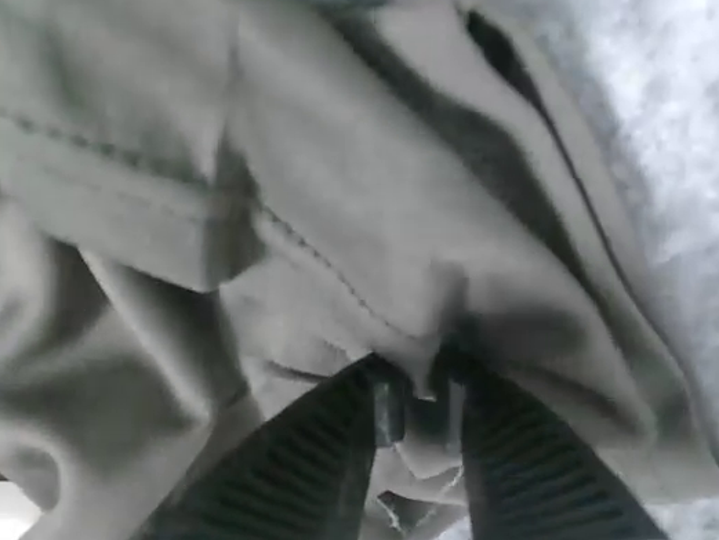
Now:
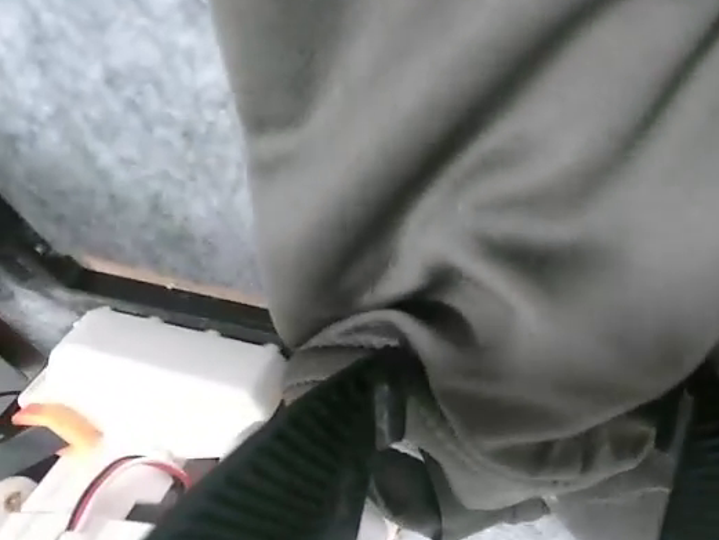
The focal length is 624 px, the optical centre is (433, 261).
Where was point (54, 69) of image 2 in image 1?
out of view
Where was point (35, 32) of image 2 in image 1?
out of view
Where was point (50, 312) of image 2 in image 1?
out of view
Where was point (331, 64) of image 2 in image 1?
out of view
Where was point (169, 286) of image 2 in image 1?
out of view
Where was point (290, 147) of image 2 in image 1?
out of view
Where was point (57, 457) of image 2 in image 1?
out of view
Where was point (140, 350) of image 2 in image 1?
out of view
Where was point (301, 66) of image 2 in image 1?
out of view
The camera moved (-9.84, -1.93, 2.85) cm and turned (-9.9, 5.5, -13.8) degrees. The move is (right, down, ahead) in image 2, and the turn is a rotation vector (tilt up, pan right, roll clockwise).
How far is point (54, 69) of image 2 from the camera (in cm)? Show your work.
Match in image 1: out of view, so can't triangulate
Depth ≈ 11.4 cm
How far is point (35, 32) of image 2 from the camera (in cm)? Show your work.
Match in image 1: out of view, so can't triangulate
Depth ≈ 10.9 cm
